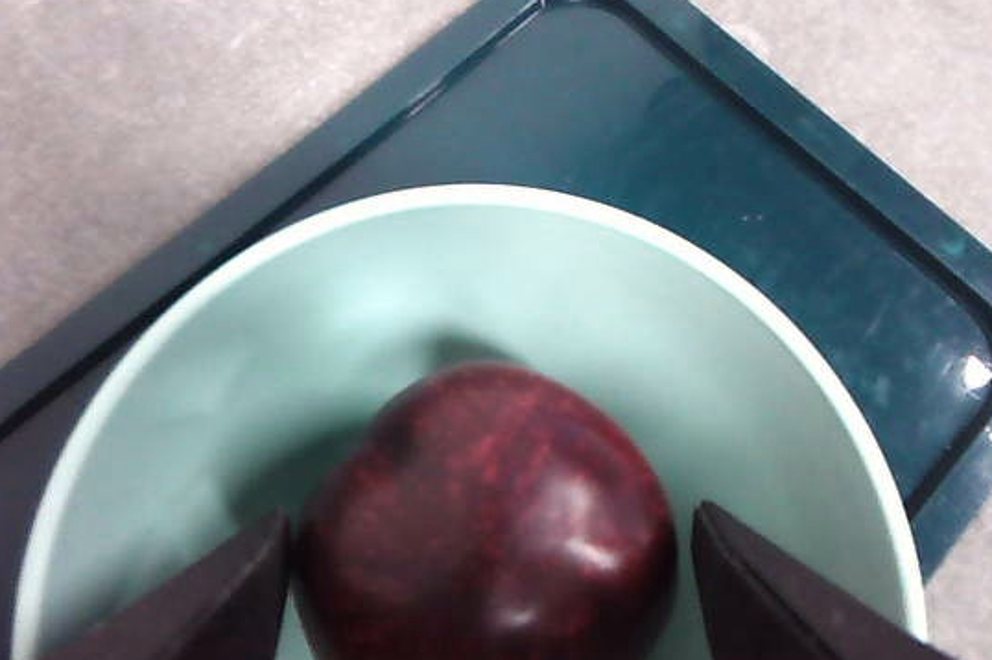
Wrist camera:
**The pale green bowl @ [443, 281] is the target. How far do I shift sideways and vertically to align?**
0.4 inches to the left, 1.0 inches up

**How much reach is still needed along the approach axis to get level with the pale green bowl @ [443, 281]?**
1.5 inches

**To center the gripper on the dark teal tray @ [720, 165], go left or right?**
Right

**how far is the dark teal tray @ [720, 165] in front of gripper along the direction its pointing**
4.0 inches

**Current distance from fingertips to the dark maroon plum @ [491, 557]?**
0.8 inches

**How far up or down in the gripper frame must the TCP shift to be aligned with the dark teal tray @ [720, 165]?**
1.4 inches up

